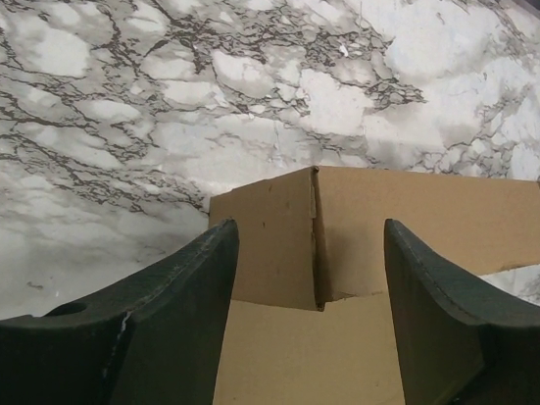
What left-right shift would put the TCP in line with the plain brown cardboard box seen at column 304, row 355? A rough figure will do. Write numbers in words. left by eight millimetres
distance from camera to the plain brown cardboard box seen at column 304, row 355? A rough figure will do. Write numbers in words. two hundred fifty-three millimetres
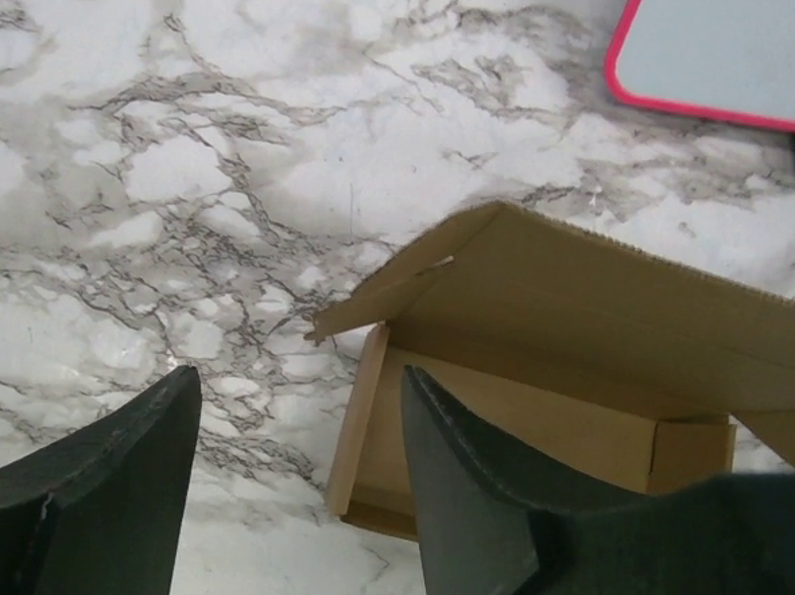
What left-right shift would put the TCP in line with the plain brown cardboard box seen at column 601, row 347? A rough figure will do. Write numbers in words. right by one hundred thirteen millimetres
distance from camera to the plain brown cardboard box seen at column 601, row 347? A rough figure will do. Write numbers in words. two hundred twenty-three millimetres
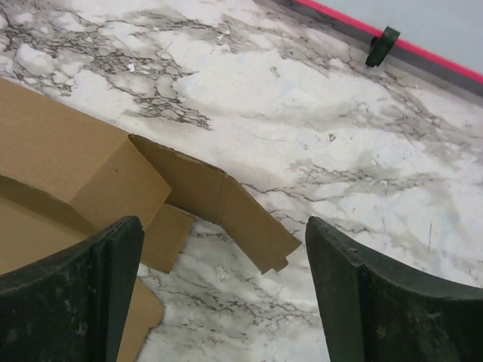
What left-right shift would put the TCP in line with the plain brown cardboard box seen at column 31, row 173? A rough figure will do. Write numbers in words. left by eighty-eight millimetres
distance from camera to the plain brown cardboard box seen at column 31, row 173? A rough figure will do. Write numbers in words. one hundred forty-nine millimetres
